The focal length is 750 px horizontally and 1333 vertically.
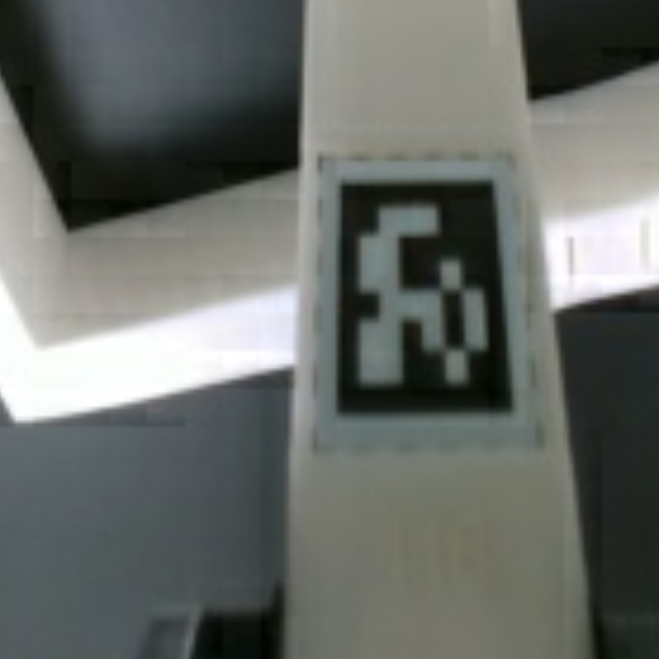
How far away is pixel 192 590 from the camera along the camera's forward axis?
1.213ft

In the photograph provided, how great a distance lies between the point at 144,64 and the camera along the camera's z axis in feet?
0.763

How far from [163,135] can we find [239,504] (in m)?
0.120

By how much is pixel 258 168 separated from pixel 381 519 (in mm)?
179

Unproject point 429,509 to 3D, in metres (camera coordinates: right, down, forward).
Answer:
(0.010, 0.010, 0.074)

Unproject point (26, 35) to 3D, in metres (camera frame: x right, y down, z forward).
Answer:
(-0.091, -0.050, 0.232)

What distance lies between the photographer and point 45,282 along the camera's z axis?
9.96 inches

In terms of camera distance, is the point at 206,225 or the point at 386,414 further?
the point at 206,225

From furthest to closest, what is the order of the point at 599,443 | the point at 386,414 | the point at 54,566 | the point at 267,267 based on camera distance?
the point at 54,566, the point at 599,443, the point at 267,267, the point at 386,414

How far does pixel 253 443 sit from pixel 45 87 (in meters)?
0.116

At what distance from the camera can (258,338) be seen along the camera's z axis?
0.776ft

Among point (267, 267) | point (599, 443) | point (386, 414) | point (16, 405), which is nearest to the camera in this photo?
point (386, 414)

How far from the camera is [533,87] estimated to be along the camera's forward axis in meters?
0.222

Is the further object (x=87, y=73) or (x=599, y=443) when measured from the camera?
(x=599, y=443)

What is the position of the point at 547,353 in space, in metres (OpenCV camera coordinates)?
(0.023, 0.001, 0.079)

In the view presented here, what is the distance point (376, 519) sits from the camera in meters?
0.074

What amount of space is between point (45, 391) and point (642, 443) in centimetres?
22.1

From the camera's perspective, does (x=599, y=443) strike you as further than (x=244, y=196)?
Yes

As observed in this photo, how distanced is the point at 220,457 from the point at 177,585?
0.067 meters

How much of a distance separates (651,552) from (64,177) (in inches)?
9.96

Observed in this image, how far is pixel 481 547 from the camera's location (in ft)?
0.239

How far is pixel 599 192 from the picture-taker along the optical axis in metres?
0.204

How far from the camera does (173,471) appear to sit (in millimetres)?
327
